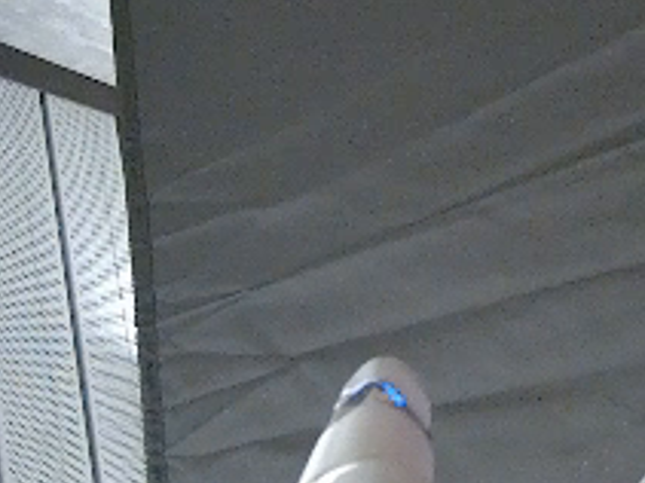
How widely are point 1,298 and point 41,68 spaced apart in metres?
0.520

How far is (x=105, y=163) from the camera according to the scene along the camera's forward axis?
6.419ft

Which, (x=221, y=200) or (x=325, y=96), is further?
(x=221, y=200)

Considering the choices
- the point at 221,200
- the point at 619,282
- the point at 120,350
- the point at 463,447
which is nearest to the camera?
the point at 619,282

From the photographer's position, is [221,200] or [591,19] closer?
[591,19]

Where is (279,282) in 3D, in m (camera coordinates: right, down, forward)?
(-0.039, 0.044, 0.838)

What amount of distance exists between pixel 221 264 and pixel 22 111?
1.097m

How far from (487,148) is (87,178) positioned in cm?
138.1

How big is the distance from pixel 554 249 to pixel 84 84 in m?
1.573

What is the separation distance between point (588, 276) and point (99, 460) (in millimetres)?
1342

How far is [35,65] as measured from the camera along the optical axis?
1892 millimetres

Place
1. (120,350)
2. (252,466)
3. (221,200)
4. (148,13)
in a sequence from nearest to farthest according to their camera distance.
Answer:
(252,466) < (221,200) < (148,13) < (120,350)

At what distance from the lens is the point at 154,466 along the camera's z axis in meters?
0.904

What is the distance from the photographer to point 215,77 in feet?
3.113

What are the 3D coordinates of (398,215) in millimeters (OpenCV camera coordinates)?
(83, -26, 750)

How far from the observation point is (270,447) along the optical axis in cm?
81.1

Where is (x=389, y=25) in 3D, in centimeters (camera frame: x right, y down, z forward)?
(7.8, -21.8, 78.7)

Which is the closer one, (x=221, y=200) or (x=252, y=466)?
(x=252, y=466)

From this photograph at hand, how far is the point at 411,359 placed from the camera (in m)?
0.721

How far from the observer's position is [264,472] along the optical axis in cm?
81.1

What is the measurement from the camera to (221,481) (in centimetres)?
84.3

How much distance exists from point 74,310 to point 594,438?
4.574 ft

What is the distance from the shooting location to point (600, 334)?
23.29 inches
